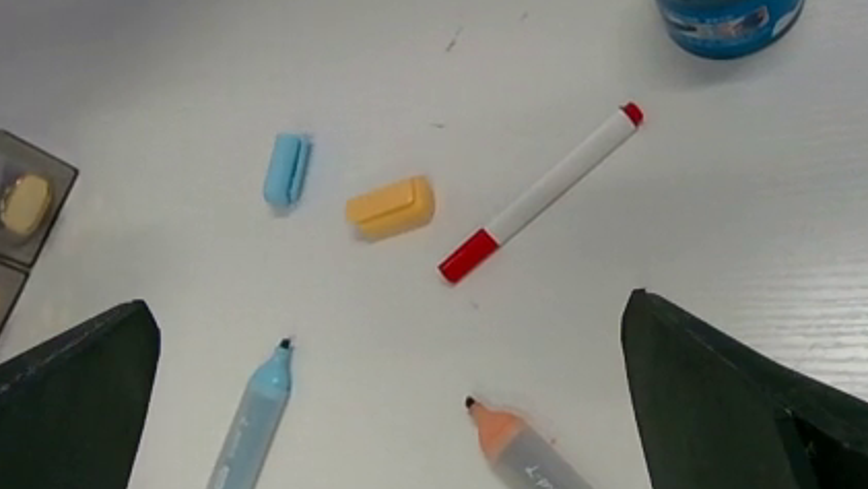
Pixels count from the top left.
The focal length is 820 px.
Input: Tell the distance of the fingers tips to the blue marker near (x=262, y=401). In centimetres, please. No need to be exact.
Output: 29 centimetres, roughly.
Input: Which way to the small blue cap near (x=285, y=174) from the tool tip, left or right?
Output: Left!
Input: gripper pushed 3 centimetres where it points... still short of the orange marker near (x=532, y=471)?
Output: Yep
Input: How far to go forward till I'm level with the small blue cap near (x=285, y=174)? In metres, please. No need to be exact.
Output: About 0.23 metres, forward only.
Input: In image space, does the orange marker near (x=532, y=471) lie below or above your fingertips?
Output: In the shot, the orange marker near (x=532, y=471) is below the fingertips.
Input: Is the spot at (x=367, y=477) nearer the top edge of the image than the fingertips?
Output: Nope.
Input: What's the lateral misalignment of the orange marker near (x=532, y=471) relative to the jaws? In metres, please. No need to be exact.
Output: Just about 0.05 metres to the right.
